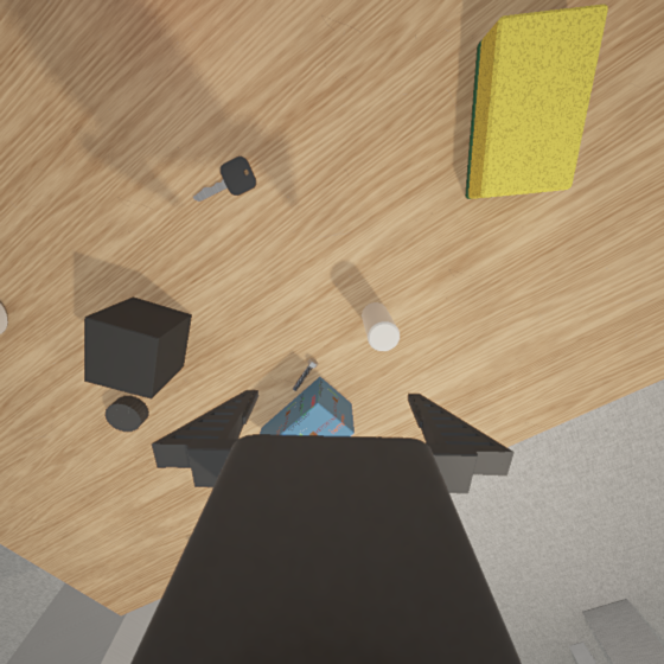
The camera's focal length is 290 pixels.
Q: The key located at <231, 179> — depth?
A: Roughly 23.3 centimetres.
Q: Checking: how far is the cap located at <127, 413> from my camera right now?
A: Roughly 30.6 centimetres.
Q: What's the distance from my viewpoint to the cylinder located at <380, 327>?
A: Roughly 22.4 centimetres.
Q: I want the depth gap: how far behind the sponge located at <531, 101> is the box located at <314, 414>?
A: Roughly 7.6 centimetres.
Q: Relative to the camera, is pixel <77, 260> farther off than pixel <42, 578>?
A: No.
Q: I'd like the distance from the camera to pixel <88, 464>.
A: Roughly 35.4 centimetres.
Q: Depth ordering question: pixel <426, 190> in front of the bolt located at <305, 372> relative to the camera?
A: Yes.
